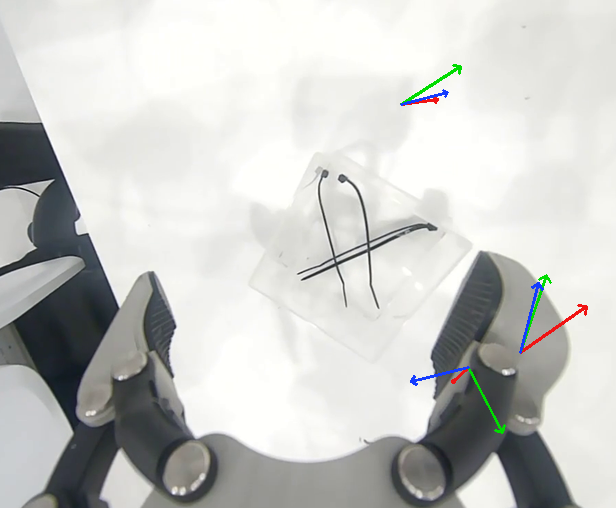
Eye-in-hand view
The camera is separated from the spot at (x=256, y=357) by 26.4 centimeters.
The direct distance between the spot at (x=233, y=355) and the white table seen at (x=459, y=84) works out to 25.6 centimeters.
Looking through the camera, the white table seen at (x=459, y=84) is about 16.7 centimeters away.
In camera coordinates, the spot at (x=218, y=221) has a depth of 23.1 centimeters.
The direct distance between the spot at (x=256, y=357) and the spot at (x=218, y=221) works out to 12.0 centimeters.
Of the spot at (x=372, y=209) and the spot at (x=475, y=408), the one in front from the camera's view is the spot at (x=475, y=408).
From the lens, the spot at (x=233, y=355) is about 26.9 centimeters away.
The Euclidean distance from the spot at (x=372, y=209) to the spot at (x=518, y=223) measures 8.5 centimeters.
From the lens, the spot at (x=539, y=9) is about 15.0 centimeters away.
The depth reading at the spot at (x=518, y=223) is 18.1 centimeters.
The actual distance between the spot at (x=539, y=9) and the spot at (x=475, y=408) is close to 19.0 centimeters.
